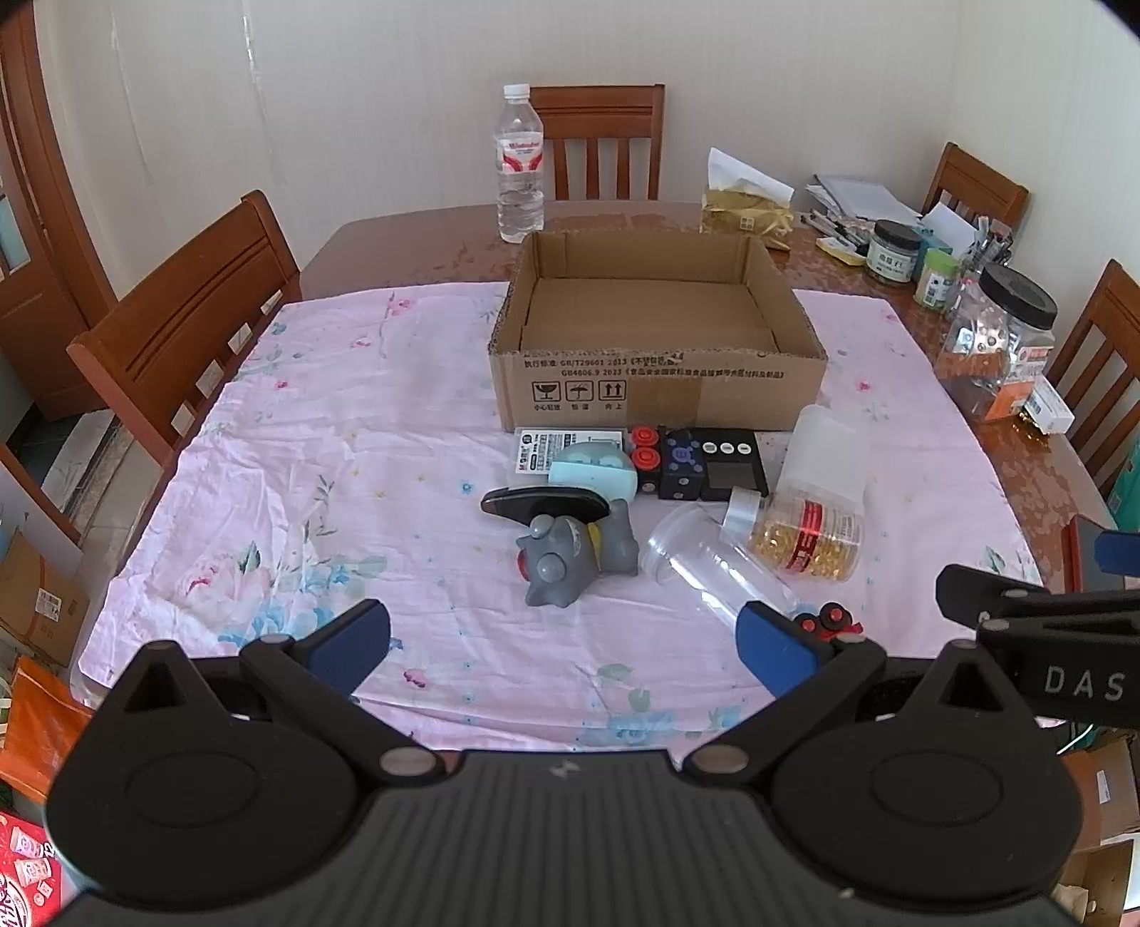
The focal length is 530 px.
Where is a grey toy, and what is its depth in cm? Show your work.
Pixel: (563, 555)
Opposite edges: (519, 567), (637, 544)
Span in pixels = √((637 - 519)² + (567 - 544)²) = 120 px
True span ≈ 7.0 cm
Distance = focal length × true span / span in pixels = 530 × 7.0 / 120 = 30.9 cm
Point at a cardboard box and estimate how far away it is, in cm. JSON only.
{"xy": [615, 329], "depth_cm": 48.2}
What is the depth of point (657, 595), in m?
0.317
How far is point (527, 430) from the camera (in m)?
0.404
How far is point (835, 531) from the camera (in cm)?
29.0
